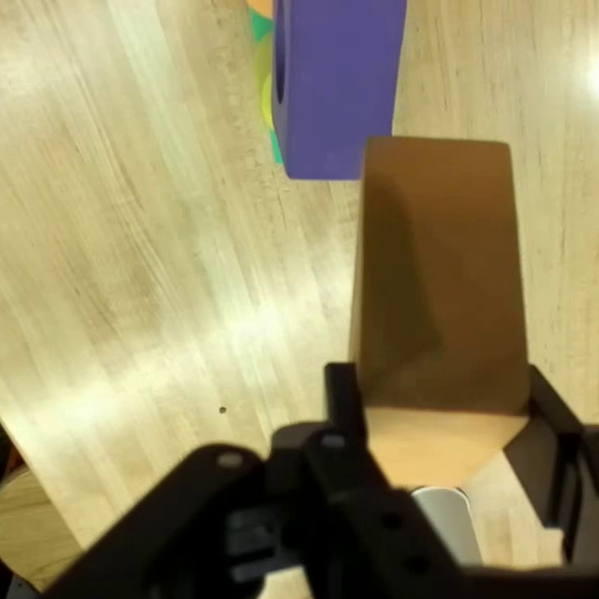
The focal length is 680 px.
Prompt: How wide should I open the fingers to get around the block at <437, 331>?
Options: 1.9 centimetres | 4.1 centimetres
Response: 4.1 centimetres

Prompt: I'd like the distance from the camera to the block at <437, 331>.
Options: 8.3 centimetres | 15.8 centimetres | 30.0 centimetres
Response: 15.8 centimetres

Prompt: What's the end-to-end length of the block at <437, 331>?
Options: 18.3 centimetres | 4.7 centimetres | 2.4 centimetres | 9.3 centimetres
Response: 9.3 centimetres

